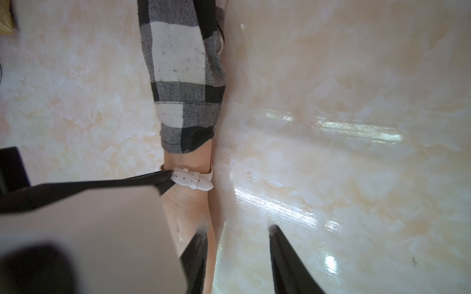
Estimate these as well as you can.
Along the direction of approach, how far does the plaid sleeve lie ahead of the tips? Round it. Along where the gripper points, the separation between its tips and the plaid sleeve is 8 cm.
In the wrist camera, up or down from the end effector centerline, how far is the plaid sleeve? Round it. Measured in the wrist cam image, the plaid sleeve's vertical distance from the end effector's aim line is 10 cm up.
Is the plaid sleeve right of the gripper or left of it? With the gripper as reference, the plaid sleeve sits to the left.
